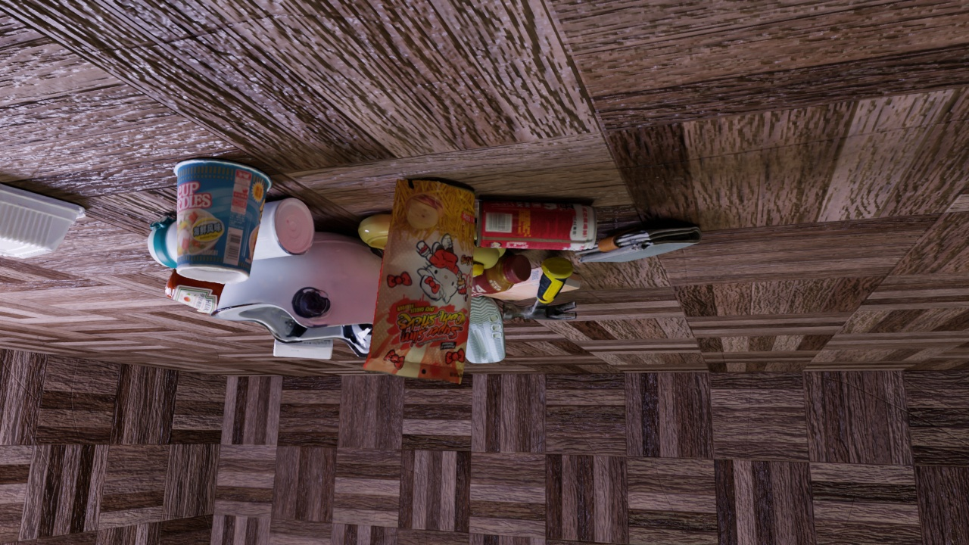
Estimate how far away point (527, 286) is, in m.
1.152
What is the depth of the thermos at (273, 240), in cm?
84.2
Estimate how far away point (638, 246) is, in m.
0.869
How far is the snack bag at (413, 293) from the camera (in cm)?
74.3
